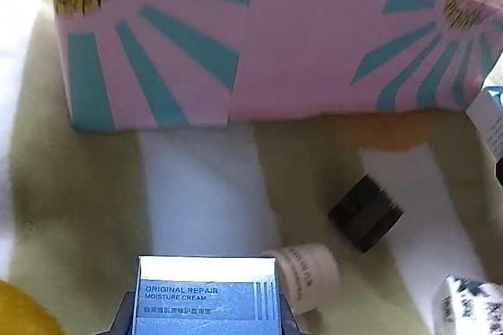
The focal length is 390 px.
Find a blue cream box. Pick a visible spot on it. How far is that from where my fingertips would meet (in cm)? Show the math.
Where the fingertips would meet: pixel (205, 308), depth: about 13.1 cm
Blue cream box: pixel (206, 325), depth: about 9.2 cm
Ahead = object depth - fingertip depth = 9.2 - 13.1 = -3.9 cm
Right of the fingertips: about 0.0 cm
Down from the fingertips: about -0.6 cm
Straight-line distance = sqrt(ahead^2 + right^2 + down^2) = sqrt((-3.9)^2 + 0.0^2 + (-0.6)^2) = 3.9 cm
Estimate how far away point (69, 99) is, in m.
0.184
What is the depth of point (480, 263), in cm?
21.1
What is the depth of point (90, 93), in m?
0.182
